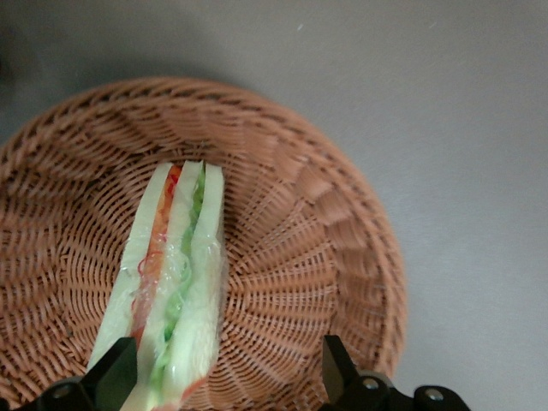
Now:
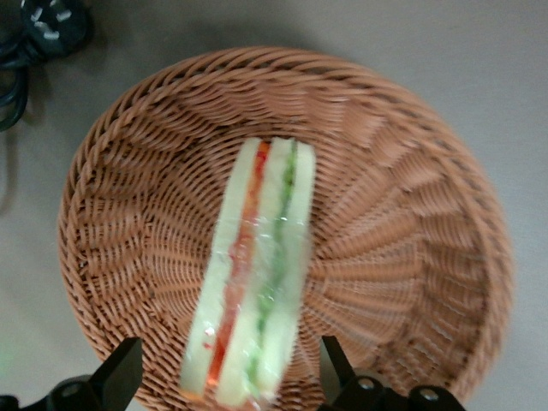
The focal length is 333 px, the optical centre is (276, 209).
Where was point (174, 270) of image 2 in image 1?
[93, 303]
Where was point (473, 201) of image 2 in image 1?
[359, 205]
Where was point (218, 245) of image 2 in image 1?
[126, 261]
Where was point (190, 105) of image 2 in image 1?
[99, 133]
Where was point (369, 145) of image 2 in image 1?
[272, 163]
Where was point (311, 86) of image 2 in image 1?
[209, 111]
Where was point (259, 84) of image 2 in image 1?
[163, 111]
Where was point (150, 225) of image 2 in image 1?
[65, 258]
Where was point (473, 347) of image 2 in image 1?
[381, 341]
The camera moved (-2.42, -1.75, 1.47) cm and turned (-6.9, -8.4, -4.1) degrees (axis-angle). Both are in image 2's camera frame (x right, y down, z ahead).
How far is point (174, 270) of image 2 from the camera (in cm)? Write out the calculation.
Same point in image 1: (93, 303)
Lens distortion: small
With the camera's turn undone = (93, 303) rotated by (6.9, 8.4, 4.1) degrees = (151, 246)
Shift in y = 246 - 270 = -24 px
Pixels from centre = 246 - 209 = 37 px
Depth = (focal length * move down - pixels from centre * move ahead) / shift = (333 * (-1.75) - 37 * 1.47) / (-24) = (-582.75 - 54.39) / (-24) = -637.14 / (-24) = 26.5 cm
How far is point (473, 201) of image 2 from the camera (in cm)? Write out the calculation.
Same point in image 1: (359, 205)
Lens distortion: small
With the camera's turn undone = (359, 205) rotated by (6.9, 8.4, 4.1) degrees = (416, 172)
Shift in x = 416 - 473 = -57 px
Pixels from centre = 416 - 276 = 140 px
Depth = (focal length * move right - pixels from centre * move ahead) / shift = (333 * (-2.42) - 140 * 1.47) / (-57) = (-805.86 - 205.8) / (-57) = -1011.66 / (-57) = 17.7 cm
